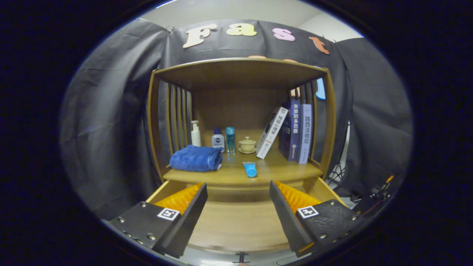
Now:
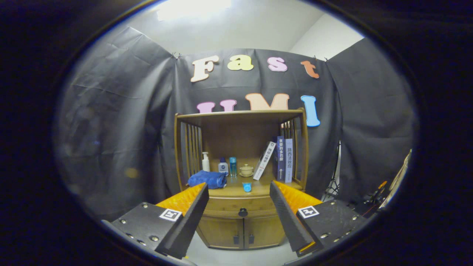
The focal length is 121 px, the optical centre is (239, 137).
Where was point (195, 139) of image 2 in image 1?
[182, 105]
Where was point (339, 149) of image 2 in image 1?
[347, 130]
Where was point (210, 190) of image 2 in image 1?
[202, 176]
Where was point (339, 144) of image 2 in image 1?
[348, 124]
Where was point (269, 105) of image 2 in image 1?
hidden
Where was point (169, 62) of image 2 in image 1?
[160, 34]
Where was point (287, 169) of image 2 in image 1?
[303, 146]
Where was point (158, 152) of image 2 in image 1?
[142, 127]
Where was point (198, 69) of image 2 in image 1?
[192, 36]
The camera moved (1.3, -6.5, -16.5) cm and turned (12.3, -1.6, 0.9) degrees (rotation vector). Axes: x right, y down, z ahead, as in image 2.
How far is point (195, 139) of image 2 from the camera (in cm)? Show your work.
Same point in image 1: (182, 105)
Lens distortion: too large to triangulate
Depth by eye ≈ 67.7 cm
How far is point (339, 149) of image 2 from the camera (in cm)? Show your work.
Same point in image 1: (347, 130)
Lens distortion: too large to triangulate
Depth by eye ≈ 92.6 cm
